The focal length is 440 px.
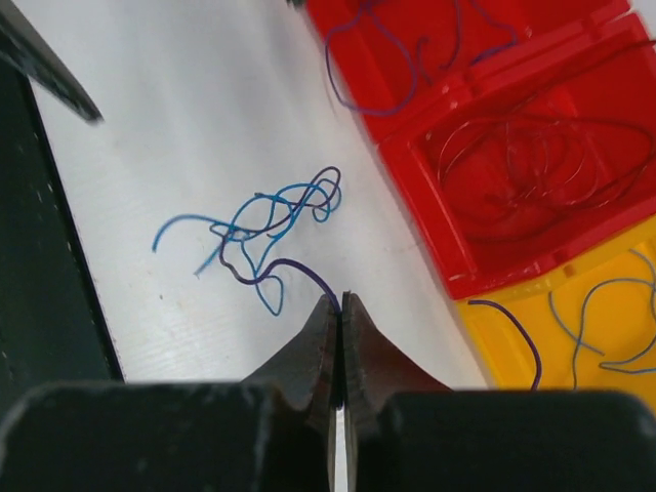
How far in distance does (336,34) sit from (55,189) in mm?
230

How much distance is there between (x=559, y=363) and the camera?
1.074ft

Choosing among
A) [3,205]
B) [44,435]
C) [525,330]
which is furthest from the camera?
[3,205]

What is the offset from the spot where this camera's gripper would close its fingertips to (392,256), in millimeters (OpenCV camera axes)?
(45, -11, 183)

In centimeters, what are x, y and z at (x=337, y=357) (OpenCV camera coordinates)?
(0.2, 2.4, 9.4)

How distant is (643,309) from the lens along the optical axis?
0.335 metres

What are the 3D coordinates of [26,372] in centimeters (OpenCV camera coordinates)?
(-21.2, 8.9, 31.1)

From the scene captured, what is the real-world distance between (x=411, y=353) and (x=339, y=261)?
87mm

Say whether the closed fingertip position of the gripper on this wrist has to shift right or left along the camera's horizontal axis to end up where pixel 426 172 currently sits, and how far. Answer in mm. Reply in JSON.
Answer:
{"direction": "right", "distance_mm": 63}

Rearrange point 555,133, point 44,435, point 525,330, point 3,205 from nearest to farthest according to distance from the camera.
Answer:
point 44,435 < point 525,330 < point 3,205 < point 555,133

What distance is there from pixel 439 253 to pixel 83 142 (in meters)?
0.269

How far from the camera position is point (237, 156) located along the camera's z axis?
13.07 inches

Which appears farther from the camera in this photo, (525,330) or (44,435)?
(525,330)

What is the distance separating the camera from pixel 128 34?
1.101 ft

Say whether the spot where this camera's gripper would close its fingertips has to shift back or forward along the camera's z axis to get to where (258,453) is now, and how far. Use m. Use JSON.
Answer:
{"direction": "back", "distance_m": 0.119}

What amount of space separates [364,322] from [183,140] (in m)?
0.267

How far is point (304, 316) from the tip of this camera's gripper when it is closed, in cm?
18.0

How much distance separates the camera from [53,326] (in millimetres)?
315

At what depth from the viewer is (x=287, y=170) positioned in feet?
1.093

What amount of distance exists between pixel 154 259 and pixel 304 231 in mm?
111

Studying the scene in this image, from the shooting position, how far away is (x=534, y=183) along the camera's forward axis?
0.340 meters

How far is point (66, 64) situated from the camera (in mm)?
331

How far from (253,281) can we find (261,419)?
29.8cm

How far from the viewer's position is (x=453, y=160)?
334mm

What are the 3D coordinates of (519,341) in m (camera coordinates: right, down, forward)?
(0.126, 0.063, 0.285)

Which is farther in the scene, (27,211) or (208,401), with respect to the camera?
(27,211)

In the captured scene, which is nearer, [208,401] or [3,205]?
[208,401]
